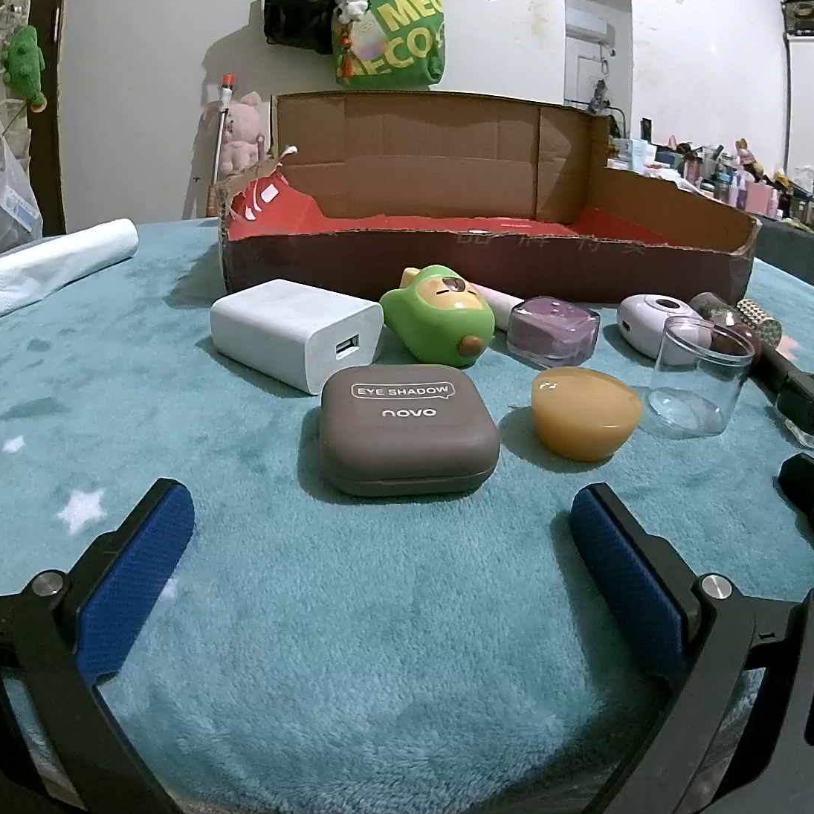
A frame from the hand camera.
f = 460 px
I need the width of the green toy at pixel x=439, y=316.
Edge to edge, the green toy at pixel x=439, y=316 spans 4.2 cm.
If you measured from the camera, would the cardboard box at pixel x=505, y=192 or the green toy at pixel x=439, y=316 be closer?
Looking at the cardboard box at pixel x=505, y=192 and the green toy at pixel x=439, y=316, what sits nearer the lens is the green toy.
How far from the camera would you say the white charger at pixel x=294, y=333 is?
Along the camera's viewing axis, the white charger at pixel x=294, y=333 is 15.4 cm out.
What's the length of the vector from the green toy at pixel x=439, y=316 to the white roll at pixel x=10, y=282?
A string stretched from the green toy at pixel x=439, y=316 to the white roll at pixel x=10, y=282 would measure 28.2 cm.
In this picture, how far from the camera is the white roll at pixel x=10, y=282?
Along the camera's viewing axis, the white roll at pixel x=10, y=282 is 23.3 cm out.
